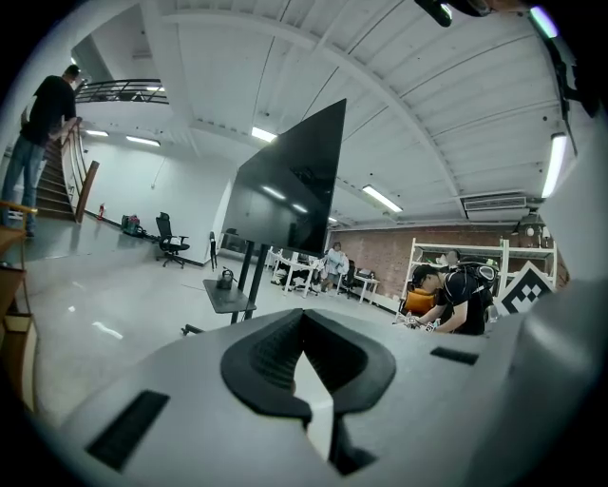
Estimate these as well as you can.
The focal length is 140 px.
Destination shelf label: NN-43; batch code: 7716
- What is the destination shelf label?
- The destination shelf label is NN-43.
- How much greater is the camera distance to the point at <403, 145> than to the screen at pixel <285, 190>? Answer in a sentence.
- My estimate is 0.98 metres.
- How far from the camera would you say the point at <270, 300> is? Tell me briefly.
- 2.54 metres or so.
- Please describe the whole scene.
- A wide workspace with a white ceiling and a brick wall at the back is seen through a fisheye lens, with black gripper jaws in the foreground. A large dark screen on a wheeled stand is in the middle, with an office chair and white desks behind it. One person stands by the stairs on the left, another leans over on the right, and a third is near the desks.
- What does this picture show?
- It shows a fisheye view past a black gripper into a large white room with a big dark screen on a stand and a few people around.
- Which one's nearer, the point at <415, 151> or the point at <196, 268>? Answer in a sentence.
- The point at <415, 151> is nearer.
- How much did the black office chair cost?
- Can't tell from the photo.
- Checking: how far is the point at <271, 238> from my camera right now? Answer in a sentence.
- Its depth is about 0.66 metres.
